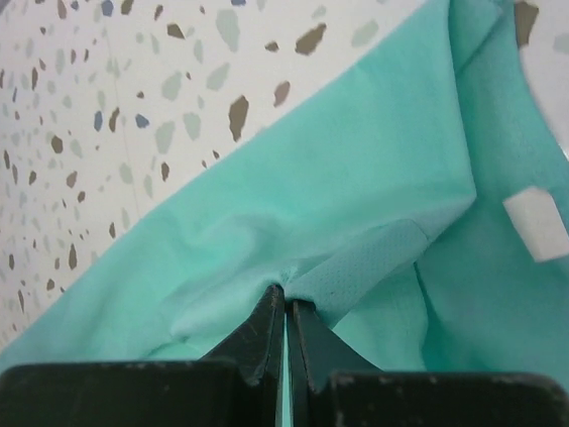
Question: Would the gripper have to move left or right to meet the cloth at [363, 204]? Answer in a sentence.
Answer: For alignment with the cloth at [363, 204], the direction of travel is right.

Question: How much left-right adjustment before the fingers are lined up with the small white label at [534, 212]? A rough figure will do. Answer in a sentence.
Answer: I need to move sideways to line up with the small white label at [534, 212], and the move is 4 in to the right.

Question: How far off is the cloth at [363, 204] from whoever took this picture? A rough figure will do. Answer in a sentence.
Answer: The depth of the cloth at [363, 204] is 7 in.

